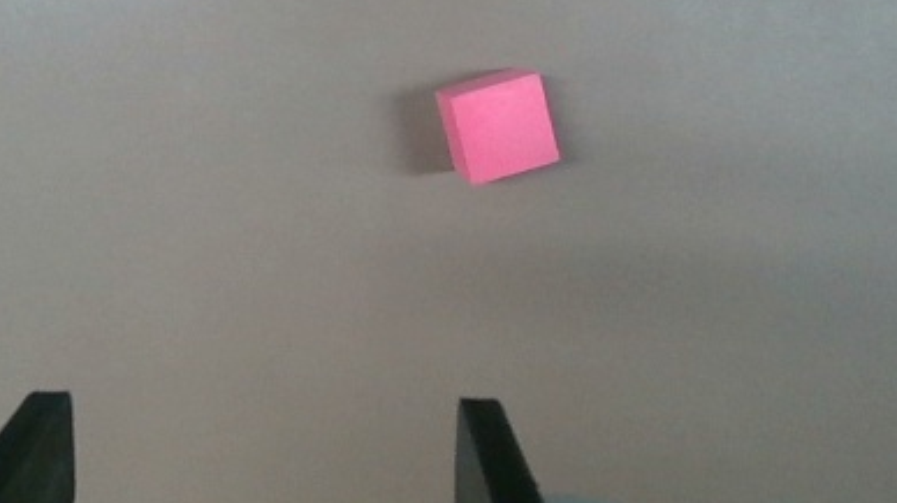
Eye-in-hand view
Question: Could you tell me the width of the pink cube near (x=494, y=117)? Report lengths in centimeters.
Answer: About 6.5 cm

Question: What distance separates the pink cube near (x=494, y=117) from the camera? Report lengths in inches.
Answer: About 22.7 in

